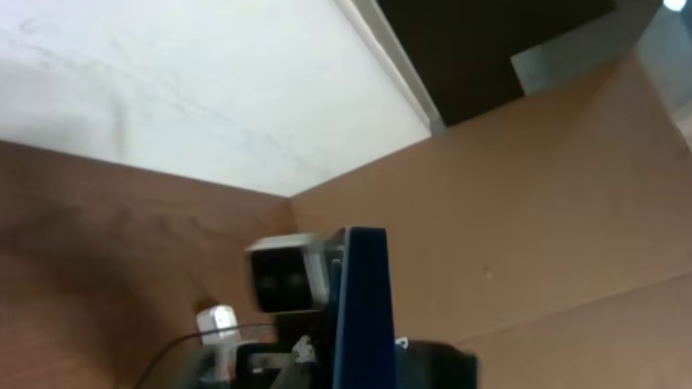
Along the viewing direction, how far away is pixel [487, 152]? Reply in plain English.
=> Measured from the camera, pixel [487, 152] is 95.8 cm away.
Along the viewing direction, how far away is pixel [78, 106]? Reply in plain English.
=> Measured from the camera, pixel [78, 106] is 47.6 cm away.
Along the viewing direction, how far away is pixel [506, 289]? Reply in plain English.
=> Measured from the camera, pixel [506, 289] is 91.6 cm away.
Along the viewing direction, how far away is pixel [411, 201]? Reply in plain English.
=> Measured from the camera, pixel [411, 201] is 100.5 cm away.
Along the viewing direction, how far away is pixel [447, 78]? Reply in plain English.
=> Measured from the camera, pixel [447, 78] is 80.3 cm away.
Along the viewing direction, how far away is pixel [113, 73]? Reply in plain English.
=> Measured from the camera, pixel [113, 73] is 44.3 cm away.
